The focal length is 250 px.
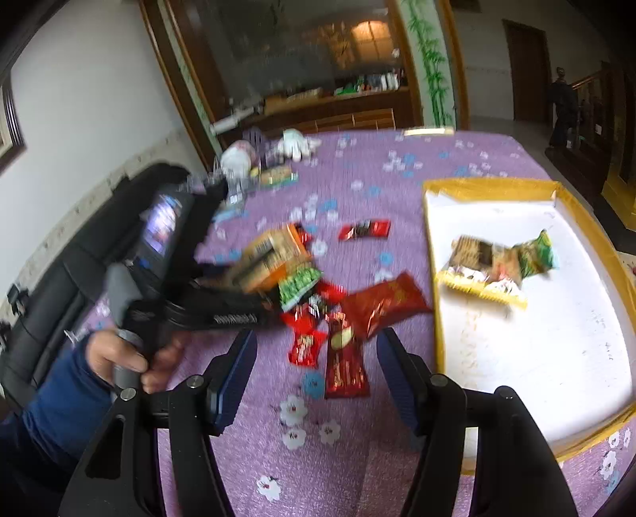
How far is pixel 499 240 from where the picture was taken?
23.3 centimetres

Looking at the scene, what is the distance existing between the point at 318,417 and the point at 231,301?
0.117 metres

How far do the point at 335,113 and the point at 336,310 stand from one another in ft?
3.847

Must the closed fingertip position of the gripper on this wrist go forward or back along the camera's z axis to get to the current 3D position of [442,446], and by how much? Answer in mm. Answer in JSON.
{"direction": "back", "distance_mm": 84}

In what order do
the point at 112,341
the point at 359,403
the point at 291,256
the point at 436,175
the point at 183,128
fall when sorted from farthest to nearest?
the point at 183,128 > the point at 436,175 > the point at 291,256 > the point at 359,403 > the point at 112,341

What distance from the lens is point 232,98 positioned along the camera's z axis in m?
1.328

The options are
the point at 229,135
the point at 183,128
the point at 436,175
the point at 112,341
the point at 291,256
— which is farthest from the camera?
the point at 183,128

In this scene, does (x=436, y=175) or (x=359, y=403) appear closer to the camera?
(x=359, y=403)

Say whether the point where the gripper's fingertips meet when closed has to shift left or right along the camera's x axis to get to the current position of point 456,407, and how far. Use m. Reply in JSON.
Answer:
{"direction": "right", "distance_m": 0.043}

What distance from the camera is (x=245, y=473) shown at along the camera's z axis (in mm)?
138

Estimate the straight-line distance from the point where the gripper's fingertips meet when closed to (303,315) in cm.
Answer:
10.0

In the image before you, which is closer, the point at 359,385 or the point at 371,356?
the point at 359,385

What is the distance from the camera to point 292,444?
15.3 cm

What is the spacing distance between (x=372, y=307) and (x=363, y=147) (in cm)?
47.2

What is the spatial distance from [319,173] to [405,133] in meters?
0.277

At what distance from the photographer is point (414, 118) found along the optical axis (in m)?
0.982

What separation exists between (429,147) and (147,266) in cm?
55.9

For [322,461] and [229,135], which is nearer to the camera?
[322,461]

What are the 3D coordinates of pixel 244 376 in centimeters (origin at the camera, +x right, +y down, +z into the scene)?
(-3.0, 4.4, 9.1)

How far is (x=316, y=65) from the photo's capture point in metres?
1.061

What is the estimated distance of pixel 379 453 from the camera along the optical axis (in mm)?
133

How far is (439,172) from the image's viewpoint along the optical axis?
38.3 centimetres

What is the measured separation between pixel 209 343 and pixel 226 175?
16.11 inches

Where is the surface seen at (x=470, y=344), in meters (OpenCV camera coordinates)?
(0.129, 0.063, 0.169)

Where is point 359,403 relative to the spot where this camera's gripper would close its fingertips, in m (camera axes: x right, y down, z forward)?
(0.032, 0.067, 0.037)

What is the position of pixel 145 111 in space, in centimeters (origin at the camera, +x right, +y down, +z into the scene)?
(-124.2, -113.5, 117.0)

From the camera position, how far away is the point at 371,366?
0.187 m
